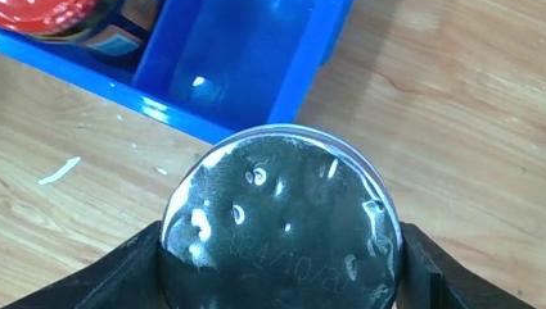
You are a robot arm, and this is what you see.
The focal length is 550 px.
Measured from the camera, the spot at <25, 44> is 296 mm away.
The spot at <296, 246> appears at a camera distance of 121 mm.
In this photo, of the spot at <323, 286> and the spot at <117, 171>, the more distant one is the spot at <117, 171>.
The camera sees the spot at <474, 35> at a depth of 356 mm.
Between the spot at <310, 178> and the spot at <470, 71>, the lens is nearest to the spot at <310, 178>.
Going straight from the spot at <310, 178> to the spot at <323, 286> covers 24 mm.
